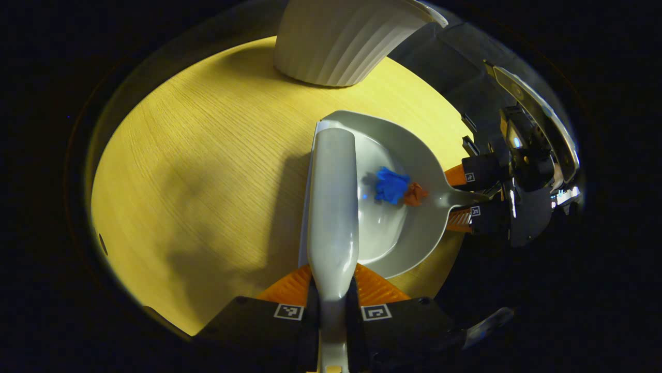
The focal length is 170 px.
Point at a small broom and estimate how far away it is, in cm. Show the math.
Position in the image: (333, 207)
Opposite edges: (307, 250), (358, 250)
Size in the image = 358 - 307 = 51 px
Actual size ≈ 3.4 cm
Distance = focal length · actual size / size in the image = 170 · 3.4 / 51 = 11.3 cm
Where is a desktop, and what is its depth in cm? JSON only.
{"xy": [207, 171], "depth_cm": 14.8}
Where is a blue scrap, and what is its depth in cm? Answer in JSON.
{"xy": [390, 185], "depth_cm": 18.9}
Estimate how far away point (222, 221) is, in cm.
14.4
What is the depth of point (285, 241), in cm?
16.0
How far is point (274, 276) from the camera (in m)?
0.148
